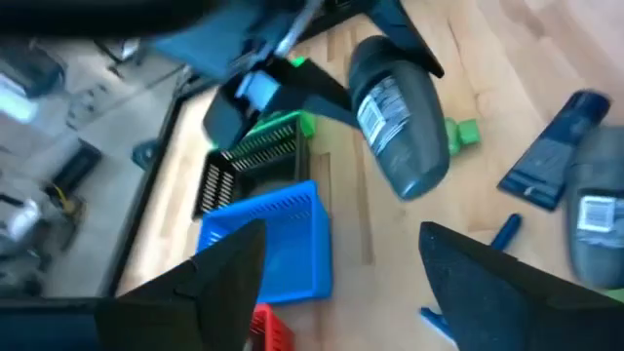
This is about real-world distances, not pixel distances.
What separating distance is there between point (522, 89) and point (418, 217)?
0.179 metres

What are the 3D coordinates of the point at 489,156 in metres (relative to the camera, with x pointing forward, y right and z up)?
(0.309, 0.173, 0.022)

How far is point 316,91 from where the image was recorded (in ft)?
0.634

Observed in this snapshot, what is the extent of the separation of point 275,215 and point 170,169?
323mm

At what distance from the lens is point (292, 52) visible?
1.988ft

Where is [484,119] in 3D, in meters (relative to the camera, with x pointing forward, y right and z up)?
(0.334, 0.180, 0.063)

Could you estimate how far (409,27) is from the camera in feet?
0.534

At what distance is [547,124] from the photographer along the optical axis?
0.982 feet

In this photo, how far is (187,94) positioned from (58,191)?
2.885m

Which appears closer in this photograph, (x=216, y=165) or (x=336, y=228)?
(x=336, y=228)

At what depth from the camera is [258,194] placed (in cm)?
43.4

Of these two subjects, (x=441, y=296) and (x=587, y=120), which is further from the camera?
(x=587, y=120)

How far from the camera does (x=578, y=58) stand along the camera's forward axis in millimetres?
320

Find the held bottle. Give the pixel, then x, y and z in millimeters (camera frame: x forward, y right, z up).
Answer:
(399, 116), at (157, 42, 31)

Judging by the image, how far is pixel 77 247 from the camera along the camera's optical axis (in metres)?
2.196

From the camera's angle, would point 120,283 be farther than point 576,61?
Yes

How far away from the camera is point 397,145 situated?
0.153m

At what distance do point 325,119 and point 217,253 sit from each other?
0.394m
